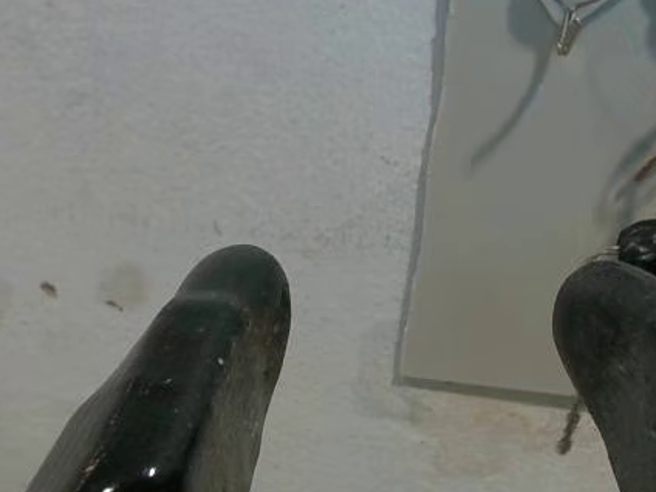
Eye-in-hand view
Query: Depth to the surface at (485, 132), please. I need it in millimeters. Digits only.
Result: 285
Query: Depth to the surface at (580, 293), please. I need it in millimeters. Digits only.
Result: 93
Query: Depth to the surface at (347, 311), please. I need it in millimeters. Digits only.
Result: 321
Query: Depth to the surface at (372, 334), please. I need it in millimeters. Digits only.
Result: 323
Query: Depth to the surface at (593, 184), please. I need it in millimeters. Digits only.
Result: 283
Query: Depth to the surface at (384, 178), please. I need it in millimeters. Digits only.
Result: 299
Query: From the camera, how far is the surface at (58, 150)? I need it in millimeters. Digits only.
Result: 319
